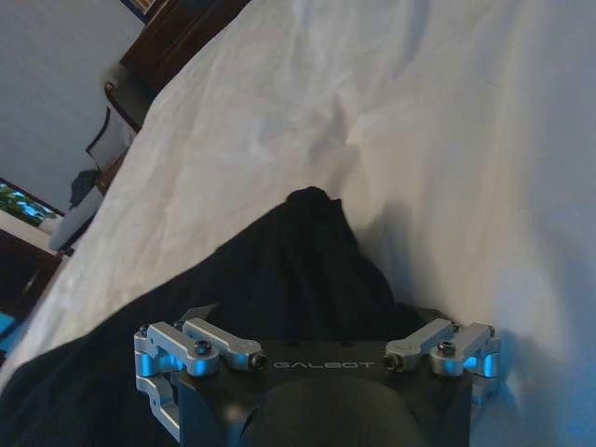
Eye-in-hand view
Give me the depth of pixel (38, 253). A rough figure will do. 452 cm
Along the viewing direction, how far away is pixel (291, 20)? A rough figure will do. 63 cm
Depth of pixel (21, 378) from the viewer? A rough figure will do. 41 cm
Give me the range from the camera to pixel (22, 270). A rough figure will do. 431 cm
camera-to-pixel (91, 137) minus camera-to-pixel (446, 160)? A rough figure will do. 343 cm
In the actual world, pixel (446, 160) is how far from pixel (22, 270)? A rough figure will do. 530 cm
